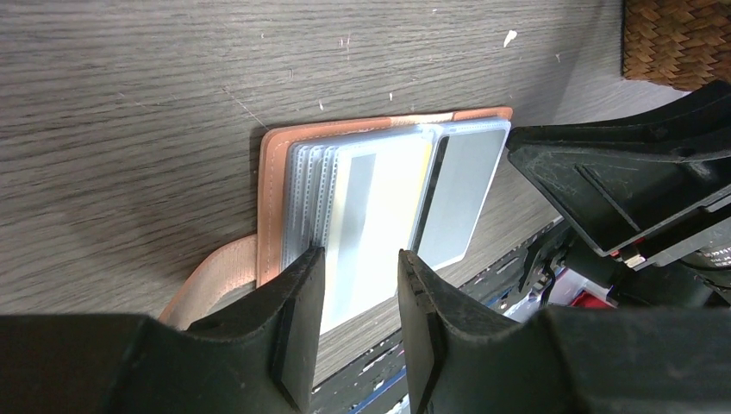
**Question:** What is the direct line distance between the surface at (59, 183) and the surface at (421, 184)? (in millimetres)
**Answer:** 134

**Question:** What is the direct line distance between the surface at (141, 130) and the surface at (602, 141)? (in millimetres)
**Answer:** 228

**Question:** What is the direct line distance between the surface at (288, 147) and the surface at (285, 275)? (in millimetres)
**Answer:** 44

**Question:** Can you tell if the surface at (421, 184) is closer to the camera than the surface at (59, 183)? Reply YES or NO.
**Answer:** NO

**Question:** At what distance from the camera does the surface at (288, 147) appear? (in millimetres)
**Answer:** 127

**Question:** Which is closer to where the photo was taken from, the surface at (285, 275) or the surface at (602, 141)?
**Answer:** surface at (285, 275)

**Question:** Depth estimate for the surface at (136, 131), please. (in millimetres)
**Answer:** 98

